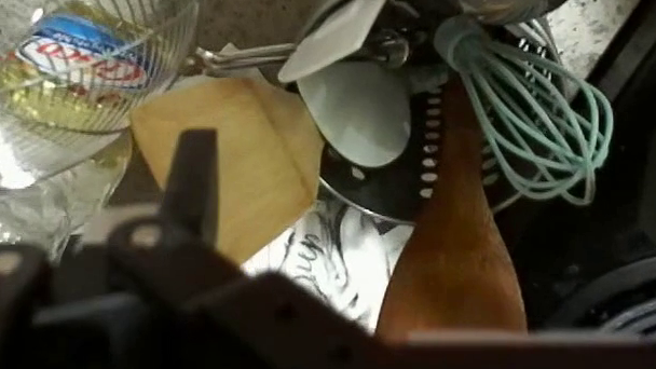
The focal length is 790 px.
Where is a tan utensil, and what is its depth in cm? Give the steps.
Pixel: (257, 115)
Edge pixels: (185, 87), (294, 221)
Apparent size = √((294 − 185)² + (221 − 87)²) = 173 px
Actual size ≈ 6.3 cm
Depth = focal length × actual size ÷ apparent size = 790 × 6.3 ÷ 173 = 28.8 cm
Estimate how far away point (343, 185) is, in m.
0.354
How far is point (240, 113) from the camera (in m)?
0.288
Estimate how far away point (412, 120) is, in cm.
39.4
